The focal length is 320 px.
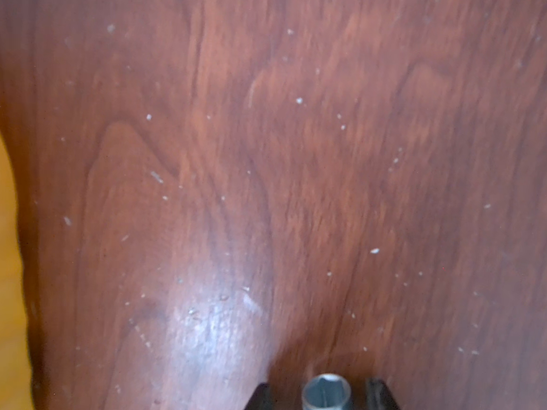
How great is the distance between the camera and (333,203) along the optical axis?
8.1cm

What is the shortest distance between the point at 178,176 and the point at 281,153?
0.091ft

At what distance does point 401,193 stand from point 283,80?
39 mm

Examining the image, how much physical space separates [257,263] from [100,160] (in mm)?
48

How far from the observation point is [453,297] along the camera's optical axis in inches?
3.06

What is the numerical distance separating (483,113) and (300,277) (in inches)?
2.36

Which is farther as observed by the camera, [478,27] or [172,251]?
[172,251]

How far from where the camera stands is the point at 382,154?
7.7cm

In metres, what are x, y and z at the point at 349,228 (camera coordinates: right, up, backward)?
(0.020, -0.006, -0.081)

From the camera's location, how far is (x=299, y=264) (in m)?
0.09

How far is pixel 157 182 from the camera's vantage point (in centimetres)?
9.0

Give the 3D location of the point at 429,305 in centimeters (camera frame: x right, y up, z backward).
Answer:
(4.3, -2.5, -7.9)

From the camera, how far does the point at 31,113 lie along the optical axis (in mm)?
94

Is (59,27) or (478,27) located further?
(59,27)

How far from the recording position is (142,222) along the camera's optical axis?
9.3 cm

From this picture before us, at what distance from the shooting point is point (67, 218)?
97 millimetres

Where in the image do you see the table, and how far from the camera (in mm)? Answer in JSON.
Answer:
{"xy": [499, 188], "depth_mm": 72}
